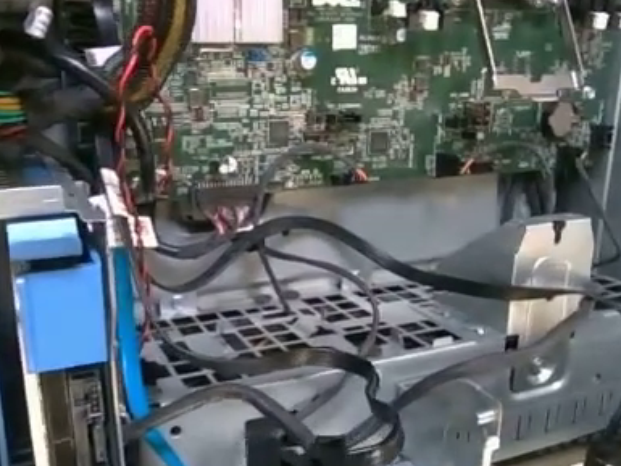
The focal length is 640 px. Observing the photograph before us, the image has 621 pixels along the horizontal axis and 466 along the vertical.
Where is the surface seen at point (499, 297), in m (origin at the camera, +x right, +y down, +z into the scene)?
(0.087, 0.030, 0.306)

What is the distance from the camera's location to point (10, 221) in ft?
0.477

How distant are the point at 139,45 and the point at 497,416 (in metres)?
0.181

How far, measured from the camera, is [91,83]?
0.200m

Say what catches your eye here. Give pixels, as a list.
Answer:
- thin blue wire (126, 357)

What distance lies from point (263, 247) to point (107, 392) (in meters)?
0.162

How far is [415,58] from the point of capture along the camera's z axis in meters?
0.348

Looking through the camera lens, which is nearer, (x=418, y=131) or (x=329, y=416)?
(x=329, y=416)

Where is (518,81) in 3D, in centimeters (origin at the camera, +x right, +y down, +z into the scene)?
(10.6, -7.7, 34.4)

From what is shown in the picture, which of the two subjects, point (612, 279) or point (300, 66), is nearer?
point (300, 66)

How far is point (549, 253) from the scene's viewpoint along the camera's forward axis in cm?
31.1

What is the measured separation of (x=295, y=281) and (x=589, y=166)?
20.9 cm

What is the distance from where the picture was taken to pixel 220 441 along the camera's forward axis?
25.0 cm

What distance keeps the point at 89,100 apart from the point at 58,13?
0.058m

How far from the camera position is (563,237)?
1.029ft

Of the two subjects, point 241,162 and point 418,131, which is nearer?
point 241,162

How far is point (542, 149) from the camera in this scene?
0.407 meters

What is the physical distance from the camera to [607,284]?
402 mm
